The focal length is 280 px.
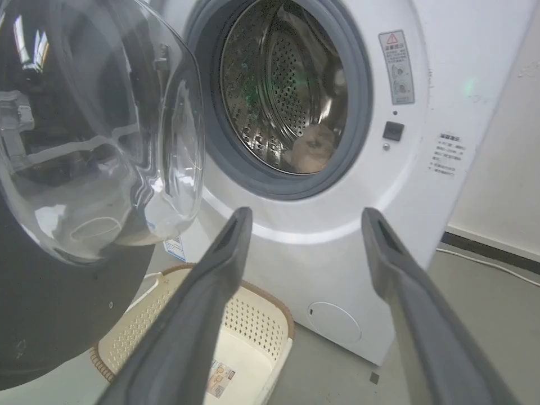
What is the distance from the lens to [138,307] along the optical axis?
0.54 meters

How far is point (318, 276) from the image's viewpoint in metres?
0.50

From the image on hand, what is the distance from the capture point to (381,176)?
0.37 m

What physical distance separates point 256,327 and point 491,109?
53.4 centimetres

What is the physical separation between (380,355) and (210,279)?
559 mm

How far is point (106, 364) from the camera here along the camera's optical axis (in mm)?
431

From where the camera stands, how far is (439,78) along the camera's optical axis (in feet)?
0.89

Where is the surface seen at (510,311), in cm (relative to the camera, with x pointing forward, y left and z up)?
(64.8, -63.3, -28.9)

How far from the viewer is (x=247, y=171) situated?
21.18 inches

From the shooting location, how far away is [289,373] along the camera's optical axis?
55.1cm

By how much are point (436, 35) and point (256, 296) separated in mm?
489

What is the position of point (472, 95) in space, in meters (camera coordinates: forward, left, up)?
(0.258, -0.208, 0.110)

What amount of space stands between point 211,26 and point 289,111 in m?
0.41

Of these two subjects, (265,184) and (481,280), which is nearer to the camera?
(265,184)

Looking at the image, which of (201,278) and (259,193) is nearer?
(201,278)

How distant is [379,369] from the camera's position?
0.55m

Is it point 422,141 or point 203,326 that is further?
point 422,141
